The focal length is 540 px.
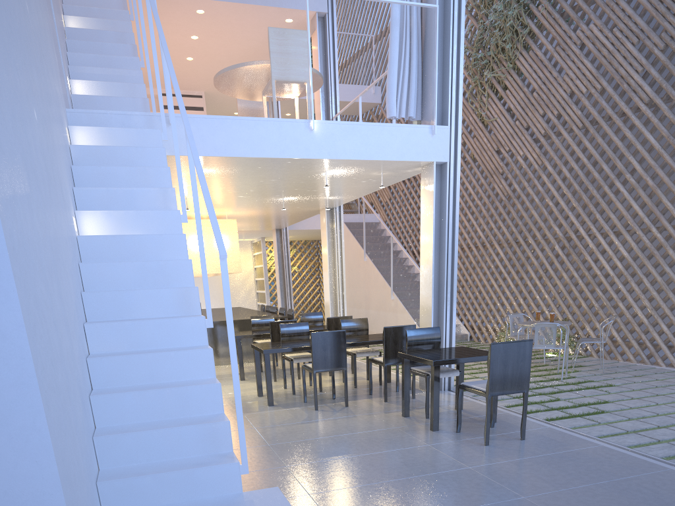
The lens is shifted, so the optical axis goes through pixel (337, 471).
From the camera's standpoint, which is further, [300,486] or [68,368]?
[300,486]

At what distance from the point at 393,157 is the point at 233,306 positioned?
5.71m

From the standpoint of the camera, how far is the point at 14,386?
87cm

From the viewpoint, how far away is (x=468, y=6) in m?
4.71

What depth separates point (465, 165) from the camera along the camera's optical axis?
5.18 m

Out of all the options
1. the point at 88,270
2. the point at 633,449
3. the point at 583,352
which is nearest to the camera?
the point at 88,270

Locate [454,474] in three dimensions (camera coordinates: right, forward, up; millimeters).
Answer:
(414, 1918, -13)

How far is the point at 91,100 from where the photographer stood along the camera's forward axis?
2689 mm

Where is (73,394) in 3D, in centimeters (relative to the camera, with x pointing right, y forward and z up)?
(-60, 124, 18)

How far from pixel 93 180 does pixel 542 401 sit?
2300 millimetres

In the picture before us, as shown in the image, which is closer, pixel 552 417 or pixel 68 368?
pixel 68 368

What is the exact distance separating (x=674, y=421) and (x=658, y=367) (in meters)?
1.59

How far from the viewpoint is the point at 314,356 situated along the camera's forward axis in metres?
2.84

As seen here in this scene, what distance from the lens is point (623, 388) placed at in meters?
3.14

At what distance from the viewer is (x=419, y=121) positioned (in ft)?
9.60

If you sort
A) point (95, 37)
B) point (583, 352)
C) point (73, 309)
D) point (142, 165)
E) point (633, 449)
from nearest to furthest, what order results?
point (73, 309) < point (633, 449) < point (142, 165) < point (95, 37) < point (583, 352)

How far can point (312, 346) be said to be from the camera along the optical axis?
2.82 metres

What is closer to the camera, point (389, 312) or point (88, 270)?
point (88, 270)

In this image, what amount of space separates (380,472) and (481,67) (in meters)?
4.76

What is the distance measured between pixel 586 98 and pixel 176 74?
3.70m

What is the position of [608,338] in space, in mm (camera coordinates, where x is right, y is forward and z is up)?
(2063, 4135, 1012)

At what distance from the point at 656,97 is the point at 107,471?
413 cm

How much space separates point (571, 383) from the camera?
11.0 ft
